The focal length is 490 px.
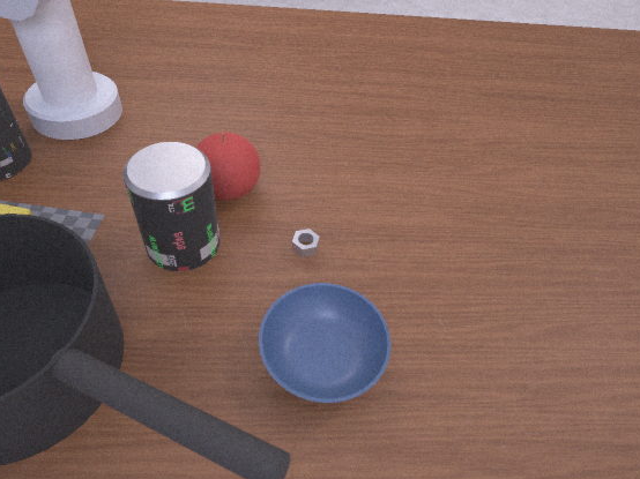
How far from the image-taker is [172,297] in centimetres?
46.9

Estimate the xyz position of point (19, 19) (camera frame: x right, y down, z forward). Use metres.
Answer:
(-0.303, -0.222, 0.489)

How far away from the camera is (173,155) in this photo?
0.43 metres

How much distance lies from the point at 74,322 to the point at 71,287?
1.55 inches

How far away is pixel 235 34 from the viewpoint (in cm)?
79.6

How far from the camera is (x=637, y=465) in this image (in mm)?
399

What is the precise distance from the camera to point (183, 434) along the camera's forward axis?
282 millimetres

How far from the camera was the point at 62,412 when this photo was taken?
14.11 inches

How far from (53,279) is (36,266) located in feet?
0.07

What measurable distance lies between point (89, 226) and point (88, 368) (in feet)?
0.79

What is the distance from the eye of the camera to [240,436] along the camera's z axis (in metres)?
0.28

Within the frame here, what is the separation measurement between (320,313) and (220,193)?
0.559 ft

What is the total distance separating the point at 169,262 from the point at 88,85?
0.27m

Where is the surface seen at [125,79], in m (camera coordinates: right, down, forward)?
(-0.277, -0.229, 0.693)

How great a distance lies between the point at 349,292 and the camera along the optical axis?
1.482 ft

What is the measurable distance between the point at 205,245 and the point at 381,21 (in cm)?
59.6

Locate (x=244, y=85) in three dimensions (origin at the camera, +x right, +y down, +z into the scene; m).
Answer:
(-0.109, -0.222, 0.703)

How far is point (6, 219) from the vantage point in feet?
1.31
